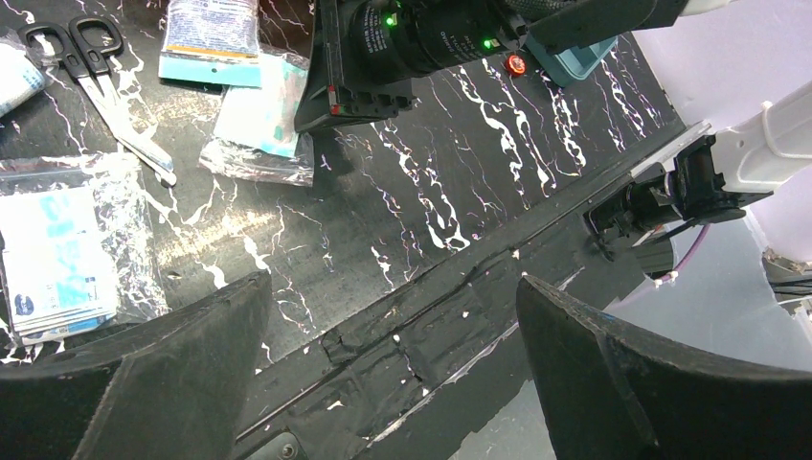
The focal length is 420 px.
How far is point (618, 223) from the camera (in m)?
0.522
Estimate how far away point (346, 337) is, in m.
0.351
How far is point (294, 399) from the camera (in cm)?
32.4
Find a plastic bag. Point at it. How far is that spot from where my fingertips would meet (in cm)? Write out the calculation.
Where the fingertips would meet: at (391, 283), depth ~ 14.9 cm
Plastic bag: at (52, 182), depth ~ 28.1 cm
Ahead = object depth - fingertip depth = 28.1 - 14.9 = 13.2 cm
Right of the fingertips ~ -23.6 cm
Down from the fingertips ~ -5.3 cm
Total distance = sqrt(ahead**2 + right**2 + down**2) = sqrt(13.2**2 + (-23.6)**2 + (-5.3)**2) = 27.6 cm
